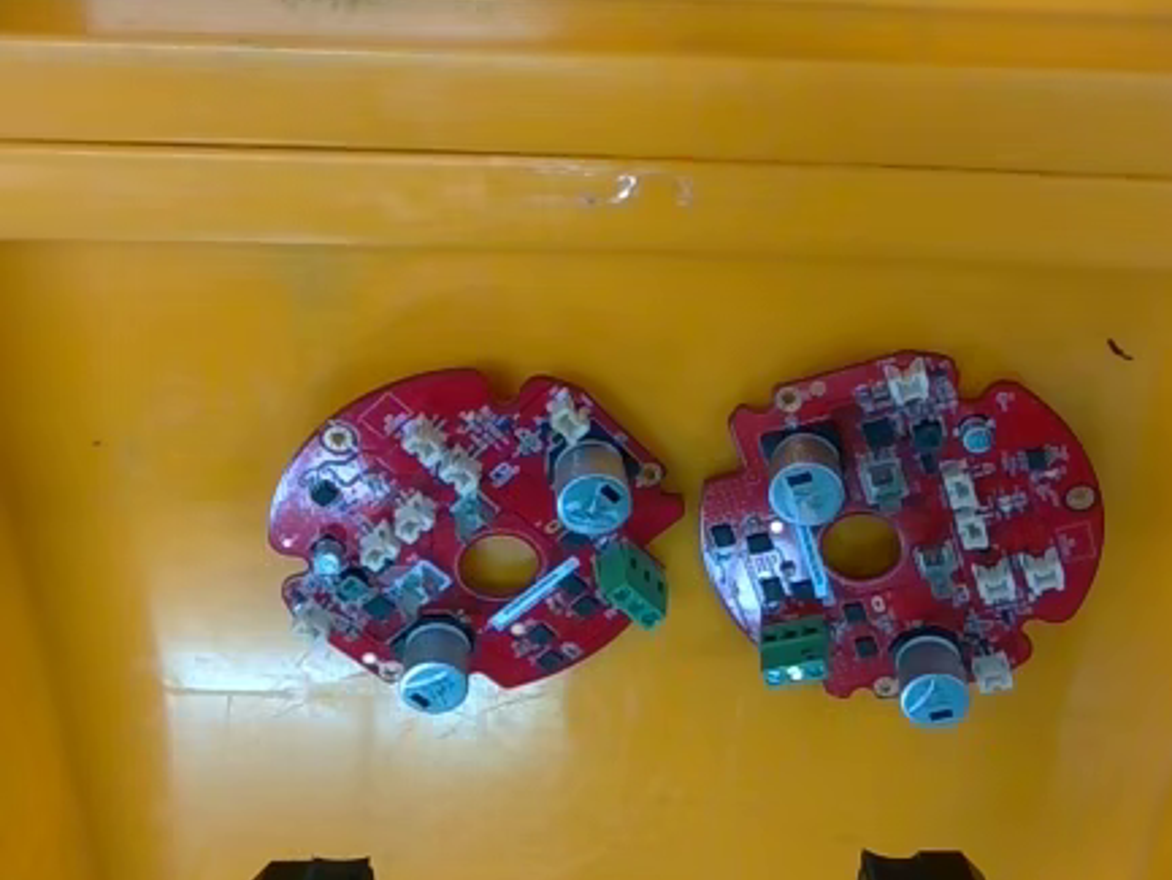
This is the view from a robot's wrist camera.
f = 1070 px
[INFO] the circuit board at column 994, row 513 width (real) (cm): 9.1
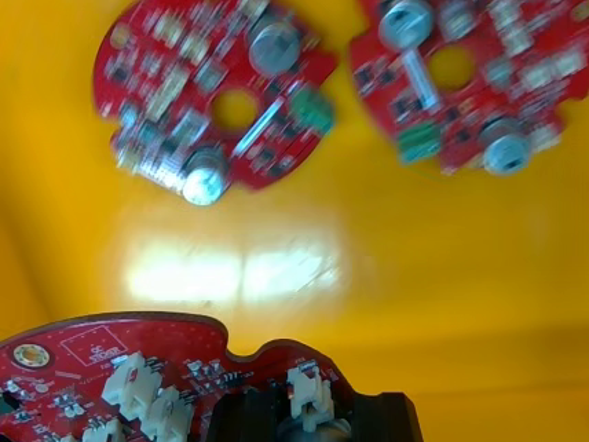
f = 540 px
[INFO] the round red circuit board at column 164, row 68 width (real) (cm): 9.0
